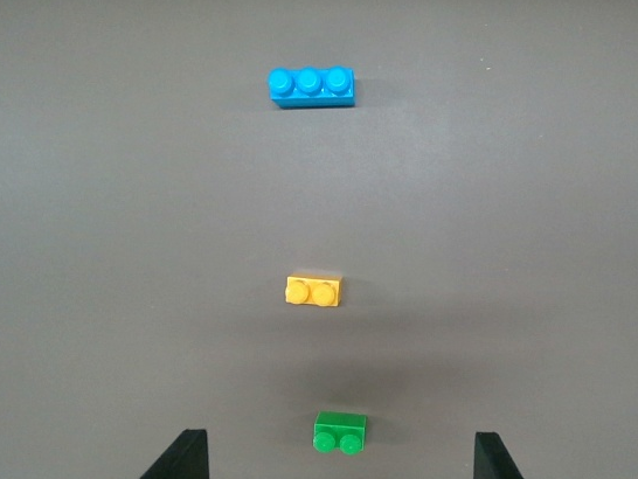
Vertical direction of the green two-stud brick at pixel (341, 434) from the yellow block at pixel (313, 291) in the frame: down
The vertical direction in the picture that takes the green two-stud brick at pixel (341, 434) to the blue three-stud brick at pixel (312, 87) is up.
